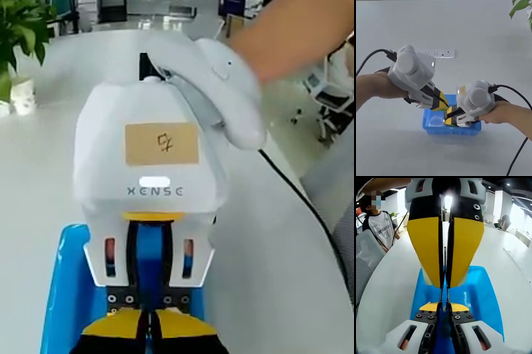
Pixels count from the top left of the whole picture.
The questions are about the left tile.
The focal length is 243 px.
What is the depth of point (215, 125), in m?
0.094
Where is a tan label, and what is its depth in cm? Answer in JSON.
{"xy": [161, 141], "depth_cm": 8.3}
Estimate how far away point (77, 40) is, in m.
1.075
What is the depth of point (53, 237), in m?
0.270
